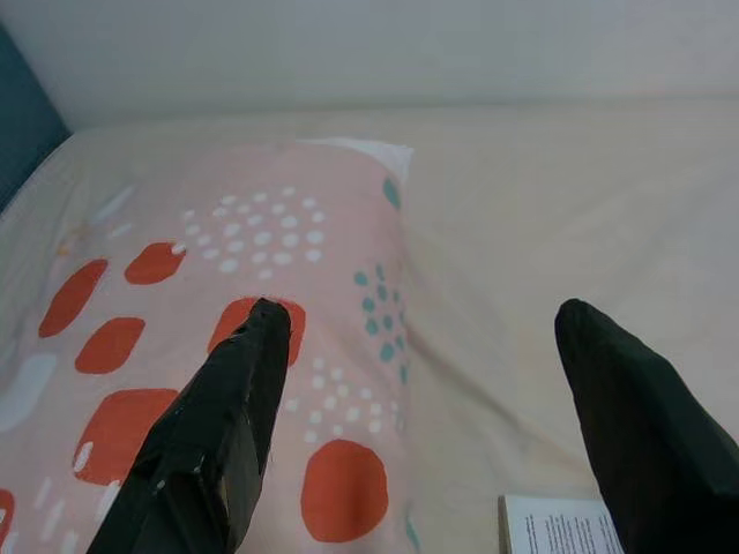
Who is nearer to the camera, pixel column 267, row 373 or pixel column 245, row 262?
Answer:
Pixel column 267, row 373
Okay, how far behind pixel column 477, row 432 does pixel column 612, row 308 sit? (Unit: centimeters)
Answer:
Roughly 9.0 centimeters
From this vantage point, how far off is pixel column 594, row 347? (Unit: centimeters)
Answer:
Roughly 9.1 centimeters
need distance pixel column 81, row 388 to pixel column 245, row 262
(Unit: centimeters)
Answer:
Roughly 13.3 centimeters
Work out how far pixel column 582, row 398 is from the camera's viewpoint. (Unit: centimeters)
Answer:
Roughly 9.3 centimeters
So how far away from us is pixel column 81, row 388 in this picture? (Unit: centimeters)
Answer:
Roughly 28.7 centimeters
